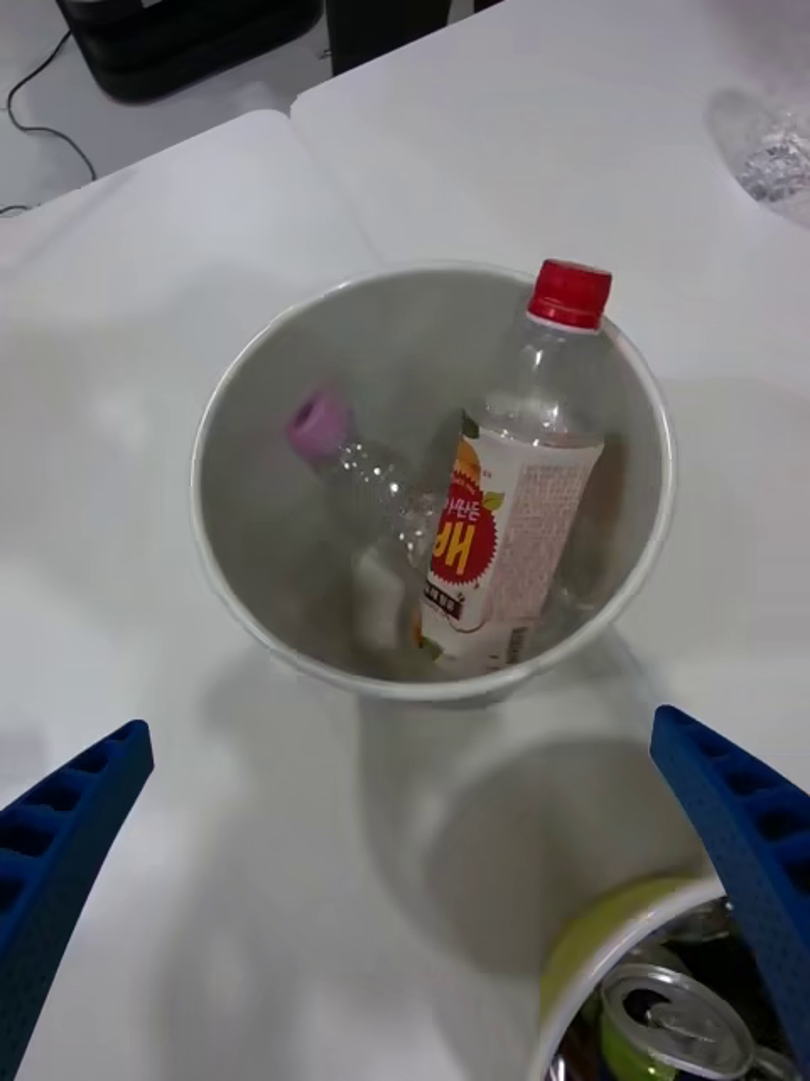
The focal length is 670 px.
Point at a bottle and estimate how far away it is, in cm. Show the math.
Location: (522, 467)
Endpoints: (458, 448), (582, 492)
Apparent span = √((582 − 458)² + (492 − 448)²) = 132 px
Actual span ≈ 6.0 cm
Depth = focal length × actual span ÷ apparent span = 670 × 6.0 ÷ 132 = 30.5 cm
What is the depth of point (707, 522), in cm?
48.6
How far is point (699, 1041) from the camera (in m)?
0.23
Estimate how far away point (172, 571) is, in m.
0.53
